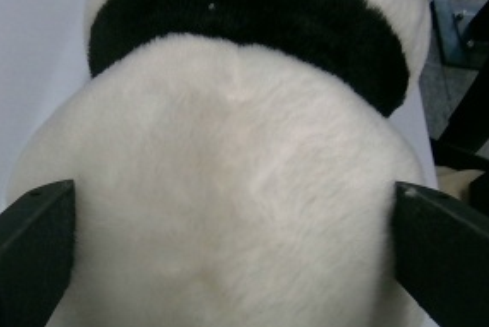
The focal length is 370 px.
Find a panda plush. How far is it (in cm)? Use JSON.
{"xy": [229, 208], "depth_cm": 8.4}
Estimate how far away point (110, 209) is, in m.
0.089
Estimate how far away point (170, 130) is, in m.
0.089
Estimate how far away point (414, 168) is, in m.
0.097
